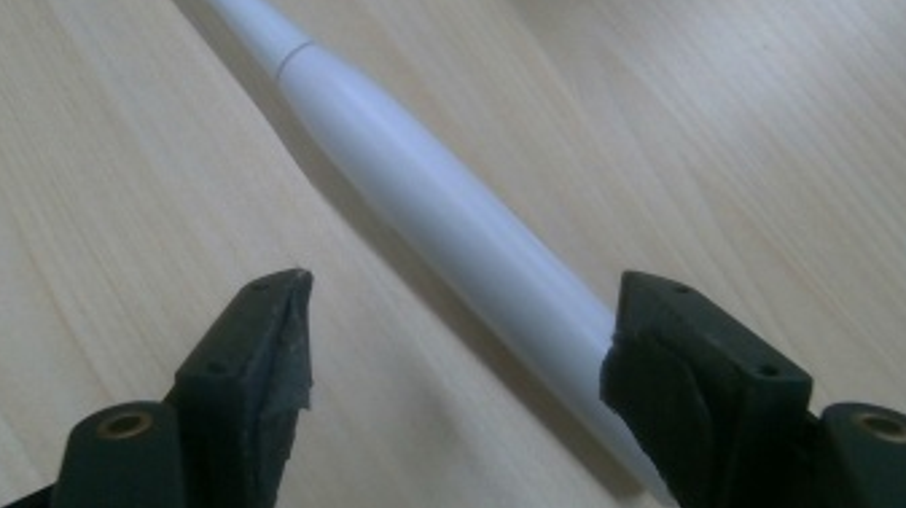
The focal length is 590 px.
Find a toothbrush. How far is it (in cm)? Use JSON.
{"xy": [520, 291], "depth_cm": 14.7}
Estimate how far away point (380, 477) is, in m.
0.147
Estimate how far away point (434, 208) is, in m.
0.150
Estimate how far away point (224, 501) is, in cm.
6.9
